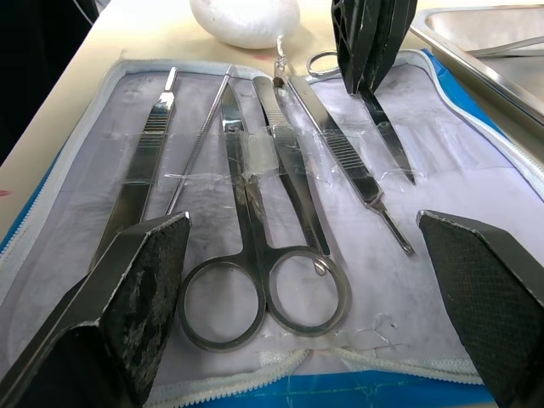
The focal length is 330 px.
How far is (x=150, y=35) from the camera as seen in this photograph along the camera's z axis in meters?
0.24

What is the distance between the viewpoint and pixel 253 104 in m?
0.15

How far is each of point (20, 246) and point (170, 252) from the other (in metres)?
0.06

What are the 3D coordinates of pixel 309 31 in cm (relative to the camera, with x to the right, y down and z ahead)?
(2.5, -11.1, 21.6)

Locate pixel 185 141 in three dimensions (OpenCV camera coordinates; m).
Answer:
(-0.034, -0.024, 0.133)

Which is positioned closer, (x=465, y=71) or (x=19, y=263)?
(x=19, y=263)

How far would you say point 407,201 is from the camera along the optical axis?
0.11 metres

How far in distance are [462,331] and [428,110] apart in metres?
0.10

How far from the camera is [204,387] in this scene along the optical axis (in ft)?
0.24

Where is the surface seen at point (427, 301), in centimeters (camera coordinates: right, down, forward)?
(4.1, 2.6, 8.8)

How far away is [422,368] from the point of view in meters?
0.08

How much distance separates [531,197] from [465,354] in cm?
6.1

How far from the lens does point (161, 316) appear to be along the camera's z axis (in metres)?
0.07

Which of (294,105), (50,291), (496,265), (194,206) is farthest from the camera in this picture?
(294,105)

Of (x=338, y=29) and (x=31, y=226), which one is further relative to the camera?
(x=338, y=29)

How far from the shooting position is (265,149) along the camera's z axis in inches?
4.99

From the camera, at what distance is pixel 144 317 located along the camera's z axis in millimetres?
67

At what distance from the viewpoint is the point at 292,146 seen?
5.05 inches

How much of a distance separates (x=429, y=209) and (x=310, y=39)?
0.481 ft

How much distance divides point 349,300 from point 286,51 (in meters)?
0.16

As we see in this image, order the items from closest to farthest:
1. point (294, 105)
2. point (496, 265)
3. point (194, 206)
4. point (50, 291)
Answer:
point (496, 265), point (50, 291), point (194, 206), point (294, 105)

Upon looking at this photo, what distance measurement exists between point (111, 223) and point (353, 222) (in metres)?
0.08
